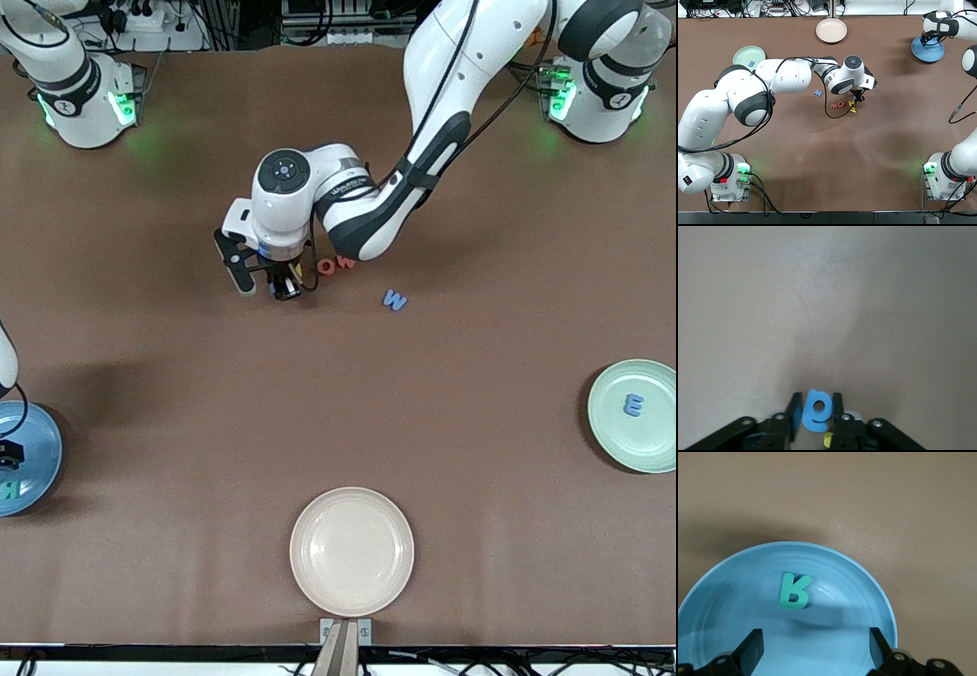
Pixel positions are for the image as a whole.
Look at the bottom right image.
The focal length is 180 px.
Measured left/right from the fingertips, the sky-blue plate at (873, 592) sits 5.3 cm to the right.
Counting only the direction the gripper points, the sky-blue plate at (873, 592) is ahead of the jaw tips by 0.8 cm.
